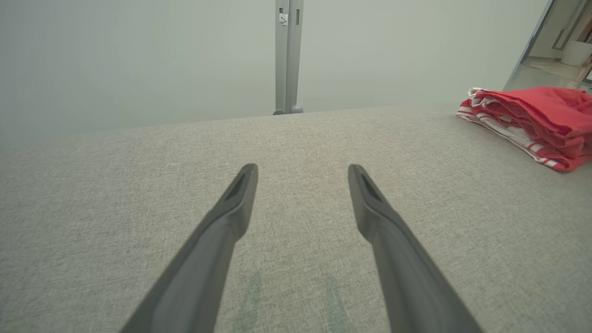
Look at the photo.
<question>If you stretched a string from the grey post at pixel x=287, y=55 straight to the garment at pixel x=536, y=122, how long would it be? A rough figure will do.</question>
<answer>0.51 meters</answer>
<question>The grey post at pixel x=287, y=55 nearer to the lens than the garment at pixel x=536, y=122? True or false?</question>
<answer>False</answer>
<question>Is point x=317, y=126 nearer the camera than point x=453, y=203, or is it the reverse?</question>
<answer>Point x=453, y=203</answer>
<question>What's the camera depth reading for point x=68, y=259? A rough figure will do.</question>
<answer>0.13 meters</answer>
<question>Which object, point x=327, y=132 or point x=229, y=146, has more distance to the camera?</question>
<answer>Point x=327, y=132</answer>
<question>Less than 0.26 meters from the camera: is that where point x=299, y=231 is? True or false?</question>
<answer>True</answer>
